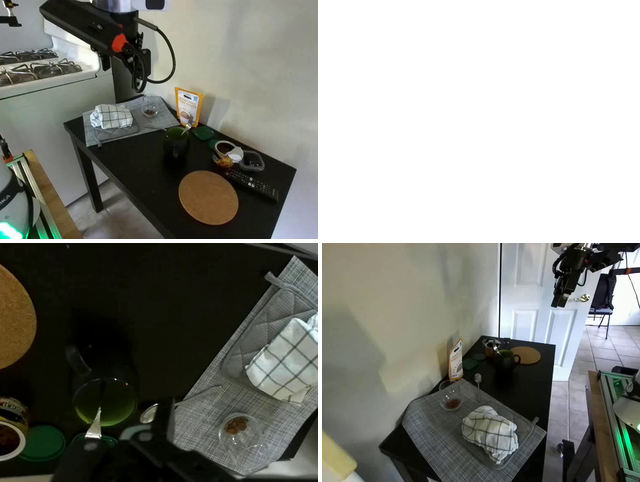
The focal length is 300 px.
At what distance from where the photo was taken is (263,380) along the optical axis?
0.562 meters

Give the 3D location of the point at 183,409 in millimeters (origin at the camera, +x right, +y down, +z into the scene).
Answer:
(51, 96, 618)

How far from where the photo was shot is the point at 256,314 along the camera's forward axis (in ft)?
1.726

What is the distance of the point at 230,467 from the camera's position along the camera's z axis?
740 millimetres

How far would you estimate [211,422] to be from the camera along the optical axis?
0.652m

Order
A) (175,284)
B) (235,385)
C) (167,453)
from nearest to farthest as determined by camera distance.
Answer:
(167,453) < (175,284) < (235,385)

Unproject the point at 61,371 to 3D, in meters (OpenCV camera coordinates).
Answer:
(-0.157, 0.015, 0.524)

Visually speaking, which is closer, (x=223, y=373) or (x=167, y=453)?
(x=167, y=453)

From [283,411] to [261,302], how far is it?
29.2 centimetres

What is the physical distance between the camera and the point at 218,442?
0.690m

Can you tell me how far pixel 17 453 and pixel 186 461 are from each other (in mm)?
503

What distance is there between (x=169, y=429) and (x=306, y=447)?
2.701 feet

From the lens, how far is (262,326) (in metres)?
0.536

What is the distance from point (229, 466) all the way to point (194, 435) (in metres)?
0.159

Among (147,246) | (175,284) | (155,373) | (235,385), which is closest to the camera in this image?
(147,246)

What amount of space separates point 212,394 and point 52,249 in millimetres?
374

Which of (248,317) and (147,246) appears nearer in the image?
(147,246)

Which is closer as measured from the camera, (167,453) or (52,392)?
(167,453)

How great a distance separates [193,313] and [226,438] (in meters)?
0.309

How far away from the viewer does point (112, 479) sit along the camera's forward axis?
0.368 feet

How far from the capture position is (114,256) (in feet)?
1.438

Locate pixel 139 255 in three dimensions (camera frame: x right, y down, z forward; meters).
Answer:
(-0.027, -0.151, 0.442)

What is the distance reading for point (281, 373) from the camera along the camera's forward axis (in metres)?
0.549
